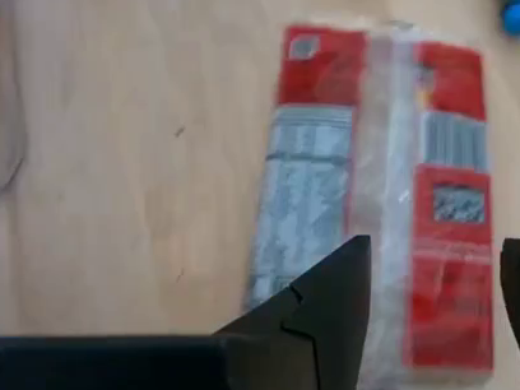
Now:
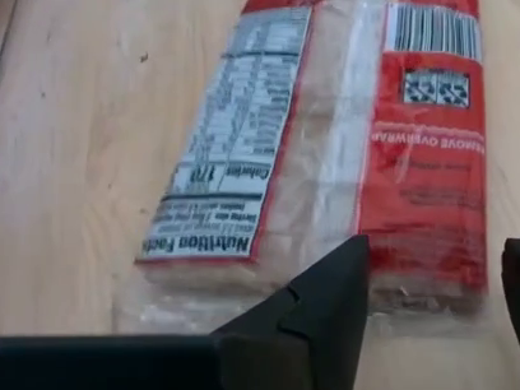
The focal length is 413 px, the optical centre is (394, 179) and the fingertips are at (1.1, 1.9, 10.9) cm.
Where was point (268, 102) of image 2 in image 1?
[323, 213]
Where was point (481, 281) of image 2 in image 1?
[489, 366]
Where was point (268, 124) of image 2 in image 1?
[326, 236]
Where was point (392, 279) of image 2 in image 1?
[430, 370]
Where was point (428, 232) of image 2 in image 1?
[454, 334]
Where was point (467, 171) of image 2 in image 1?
[482, 283]
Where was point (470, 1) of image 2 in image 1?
[480, 103]
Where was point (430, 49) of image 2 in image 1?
[453, 163]
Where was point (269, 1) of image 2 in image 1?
[307, 92]
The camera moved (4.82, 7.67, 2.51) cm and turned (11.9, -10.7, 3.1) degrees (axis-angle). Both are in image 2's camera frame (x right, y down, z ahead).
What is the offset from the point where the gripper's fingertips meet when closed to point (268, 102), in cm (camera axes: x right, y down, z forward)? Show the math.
In image 1: (323, 213)
Lens distortion: small
Corrected for the turn = (323, 213) rotated by (-11.9, 10.7, -3.1) degrees = (404, 303)
Disparity in y = 303 − 102 = 201 px
Pixels from centre = 303 − 179 = 124 px
Depth = (focal length × move down − pixels from centre × move ahead) ÷ disparity = (413 × 7.67 − 124 × 2.51) ÷ 201 = (3167.71 − 311.24) ÷ 201 = 2856.47 ÷ 201 = 14.2 cm
Right of the camera = (x − centre x) × depth ÷ focal length = (268 − 394) × 14.2 ÷ 413 = -4.3 cm
Down from the camera = (y − centre y) × depth ÷ focal length = (102 − 179) × 14.2 ÷ 413 = -2.6 cm
Offset = (right, down, depth) − fingertips = (-4.3, -2.6, 14.2) − (1.1, 1.9, 10.9) = (-5.4, -4.5, 3.3) cm
Would the fingertips close on that exact spot? no
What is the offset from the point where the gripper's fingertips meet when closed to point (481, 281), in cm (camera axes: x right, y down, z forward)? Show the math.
In image 1: (489, 366)
Lens distortion: small
Corrected for the turn = (489, 366) rotated by (-11.9, 10.7, -3.1) degrees = (610, 492)
Disparity in y = 492 − 281 = 211 px
Pixels from centre = 492 − 179 = 313 px
Depth = (focal length × move down − pixels from centre × move ahead) ÷ disparity = (413 × 7.67 − 313 × 2.51) ÷ 211 = (3167.71 − 785.63) ÷ 211 = 2382.08 ÷ 211 = 11.3 cm
Right of the camera = (x − centre x) × depth ÷ focal length = (481 − 394) × 11.3 ÷ 413 = 2.4 cm
Down from the camera = (y − centre y) × depth ÷ focal length = (281 − 179) × 11.3 ÷ 413 = 2.8 cm
Offset = (right, down, depth) − fingertips = (2.4, 2.8, 11.3) − (1.1, 1.9, 10.9) = (1.3, 0.9, 0.4) cm
Would the fingertips close on that exact spot? maybe
